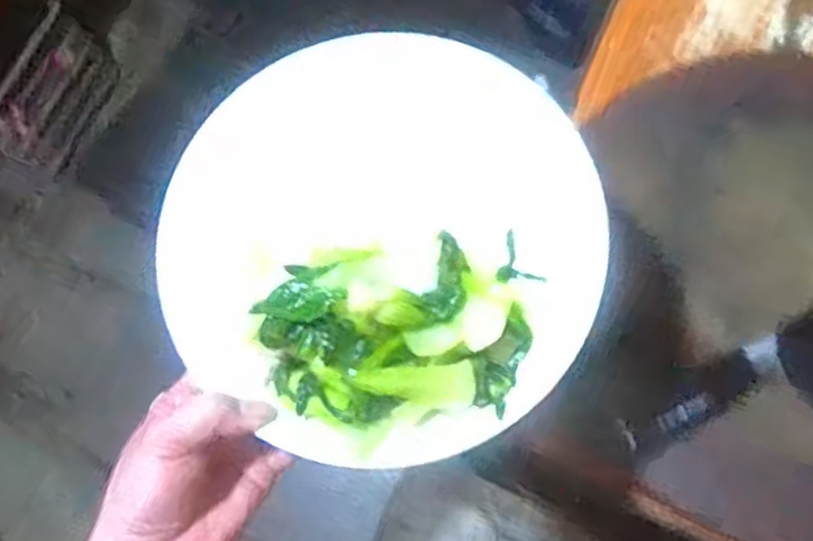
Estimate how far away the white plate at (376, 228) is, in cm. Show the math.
Opposite edges: (155, 251), (611, 251)
Actual size ≈ 25.5 cm
Size in pixels = 611 - 155 = 456 px
Focal length ≈ 780 px
Depth = focal length · actual size / size in pixels = 780 · 25.5 / 456 = 43.6 cm
